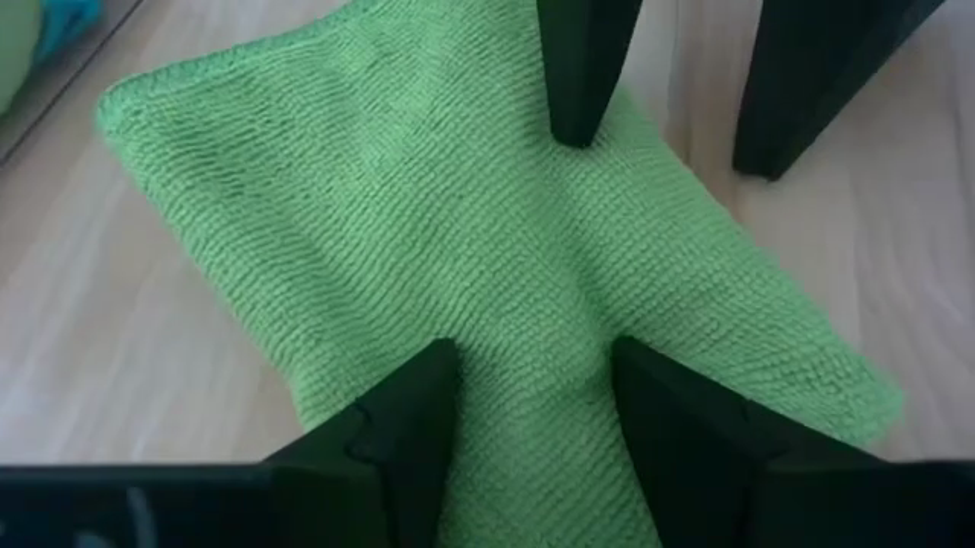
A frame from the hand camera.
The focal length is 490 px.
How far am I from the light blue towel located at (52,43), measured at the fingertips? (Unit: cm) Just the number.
20.2
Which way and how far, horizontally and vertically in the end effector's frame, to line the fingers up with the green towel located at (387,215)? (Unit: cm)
left by 3.4 and up by 3.0
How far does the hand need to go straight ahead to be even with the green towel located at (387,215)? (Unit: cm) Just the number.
1.6
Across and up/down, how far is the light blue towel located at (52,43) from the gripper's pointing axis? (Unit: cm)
left by 16.4 and up by 7.4
